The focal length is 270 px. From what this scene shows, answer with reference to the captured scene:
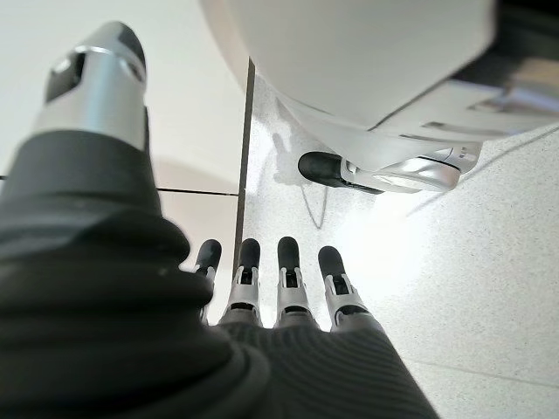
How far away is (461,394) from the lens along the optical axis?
0.542m

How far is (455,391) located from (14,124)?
78.4 centimetres

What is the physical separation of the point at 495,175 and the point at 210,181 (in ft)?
1.796

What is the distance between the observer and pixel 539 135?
53.3cm

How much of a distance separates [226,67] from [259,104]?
163 mm

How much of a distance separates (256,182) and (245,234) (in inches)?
4.72

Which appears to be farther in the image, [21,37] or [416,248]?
[416,248]

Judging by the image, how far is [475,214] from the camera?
0.546 m

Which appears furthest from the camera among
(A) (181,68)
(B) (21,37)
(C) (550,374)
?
(C) (550,374)

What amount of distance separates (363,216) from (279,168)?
206 millimetres

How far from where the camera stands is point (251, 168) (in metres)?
0.615

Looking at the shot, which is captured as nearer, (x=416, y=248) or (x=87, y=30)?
(x=87, y=30)

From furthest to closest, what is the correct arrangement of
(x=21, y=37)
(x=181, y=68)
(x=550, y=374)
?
(x=550, y=374)
(x=181, y=68)
(x=21, y=37)

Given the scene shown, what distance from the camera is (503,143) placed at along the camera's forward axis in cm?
53.9

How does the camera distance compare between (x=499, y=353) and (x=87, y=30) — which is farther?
(x=499, y=353)

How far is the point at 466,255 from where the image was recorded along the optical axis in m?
0.547

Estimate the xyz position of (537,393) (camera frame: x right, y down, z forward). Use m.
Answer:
(0.522, 0.377, 0.518)

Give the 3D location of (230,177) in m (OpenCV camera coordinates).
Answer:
(-0.060, -0.032, 0.521)

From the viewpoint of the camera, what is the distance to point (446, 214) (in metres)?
0.553

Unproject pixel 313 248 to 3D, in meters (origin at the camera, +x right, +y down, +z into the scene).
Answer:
(0.113, 0.118, 0.588)

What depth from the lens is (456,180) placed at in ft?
0.996

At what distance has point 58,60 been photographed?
0.700 feet

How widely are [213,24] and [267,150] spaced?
266 mm
